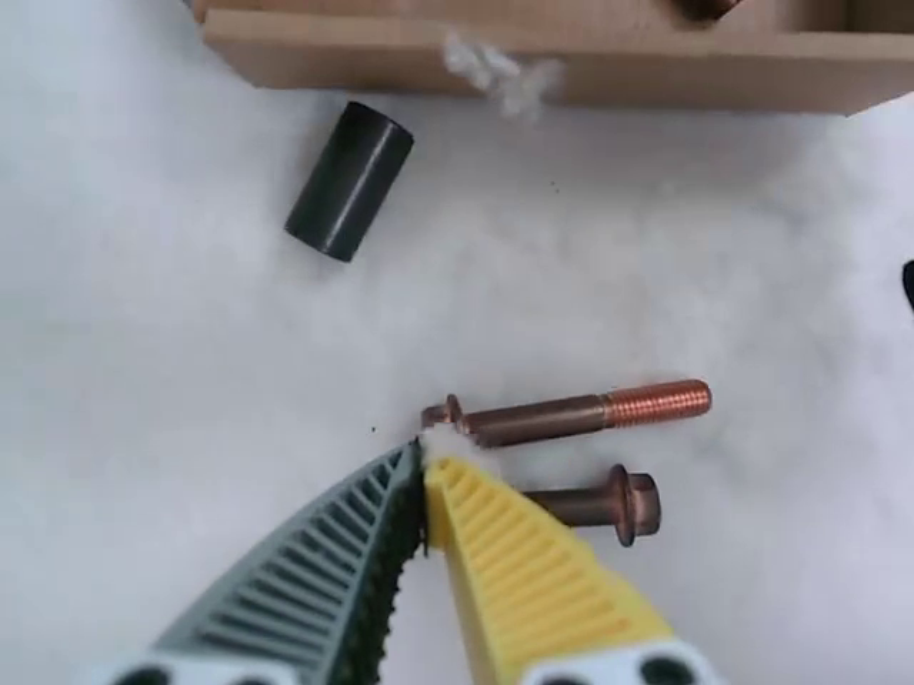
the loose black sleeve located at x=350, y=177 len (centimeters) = 3.6
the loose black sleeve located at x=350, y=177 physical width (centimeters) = 1.9
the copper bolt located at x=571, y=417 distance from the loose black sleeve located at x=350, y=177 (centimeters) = 8.3
